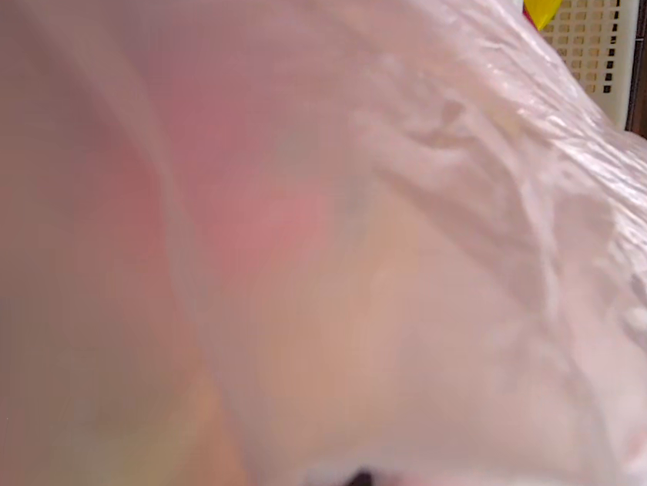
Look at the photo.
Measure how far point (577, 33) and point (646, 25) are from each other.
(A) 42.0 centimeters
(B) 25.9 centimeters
(A) 42.0 centimeters
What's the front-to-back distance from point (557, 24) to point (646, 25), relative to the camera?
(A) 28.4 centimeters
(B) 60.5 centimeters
(A) 28.4 centimeters
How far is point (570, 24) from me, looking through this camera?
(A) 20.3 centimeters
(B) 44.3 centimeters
(B) 44.3 centimeters
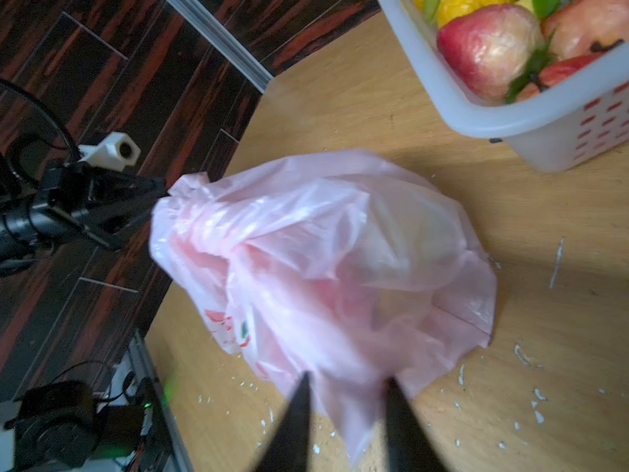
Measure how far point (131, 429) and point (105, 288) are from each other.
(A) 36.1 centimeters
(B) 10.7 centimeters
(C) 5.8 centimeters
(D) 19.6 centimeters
(A) 36.1 centimeters
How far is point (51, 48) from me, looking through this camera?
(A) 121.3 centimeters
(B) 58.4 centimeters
(B) 58.4 centimeters
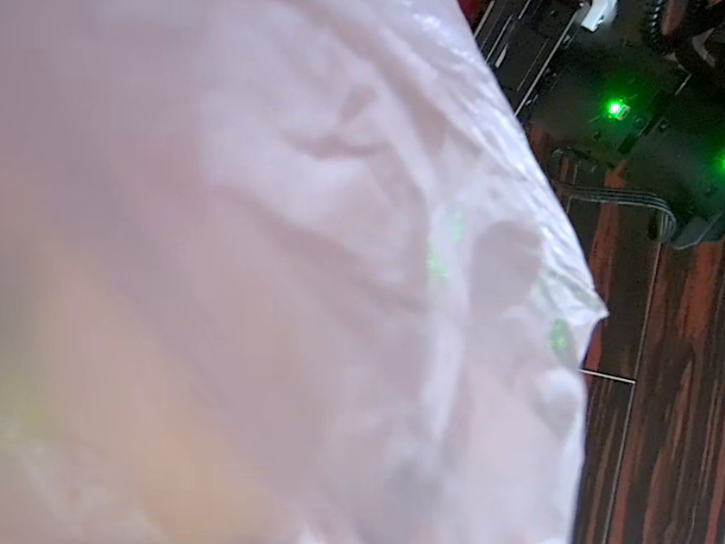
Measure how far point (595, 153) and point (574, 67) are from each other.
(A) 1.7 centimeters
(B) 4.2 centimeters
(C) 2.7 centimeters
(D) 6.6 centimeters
(B) 4.2 centimeters
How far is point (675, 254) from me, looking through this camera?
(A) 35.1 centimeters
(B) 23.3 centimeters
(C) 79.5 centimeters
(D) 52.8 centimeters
(C) 79.5 centimeters
